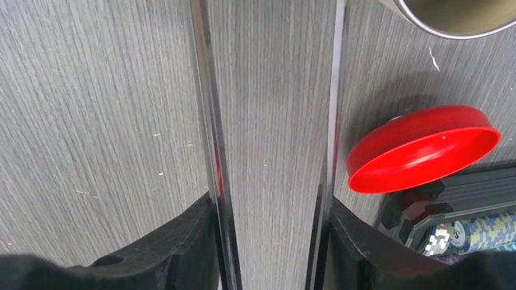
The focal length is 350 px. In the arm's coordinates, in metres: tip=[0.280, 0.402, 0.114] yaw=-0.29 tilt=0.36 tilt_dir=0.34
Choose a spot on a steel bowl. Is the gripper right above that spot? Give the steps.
Steel bowl: at (458, 17)
Spot straight below the gripper: (227, 94)
Offset right in the image ≈ 0.110 m
Offset up in the image ≈ 0.056 m
Image right, in the arm's axes = (cos(yaw), sin(yaw)) = (cos(-0.29), sin(-0.29)) = (0.958, -0.286)
Image up, in the arm's axes = (-sin(yaw), cos(yaw)) = (0.286, 0.958)
Move = offset right × image right + offset up × image up = 0.110 × (0.958, -0.286) + 0.056 × (0.286, 0.958) = (0.121, 0.022) m
New position = tip + move = (0.280, 0.402) + (0.121, 0.022) = (0.401, 0.424) m
Distance to move = √(0.121² + 0.022²) = 0.123 m
Lined up (within 0.02 m)? 0.123 ≥ 0.02, so no
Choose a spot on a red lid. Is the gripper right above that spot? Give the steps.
Red lid: at (428, 131)
Spot straight below the gripper: (227, 94)
Offset right in the image ≈ 0.113 m
Offset up in the image ≈ -0.012 m
Image right, in the arm's axes = (cos(yaw), sin(yaw)) = (cos(-0.29), sin(-0.29)) = (0.958, -0.286)
Image up, in the arm's axes = (-sin(yaw), cos(yaw)) = (0.286, 0.958)
Move = offset right × image right + offset up × image up = 0.113 × (0.958, -0.286) + (-0.012) × (0.286, 0.958) = (0.105, -0.044) m
New position = tip + move = (0.280, 0.402) + (0.105, -0.044) = (0.385, 0.358) m
Distance to move = √(0.105² + (-0.044)²) = 0.114 m
Lined up (within 0.02 m)? 0.114 ≥ 0.02, so no
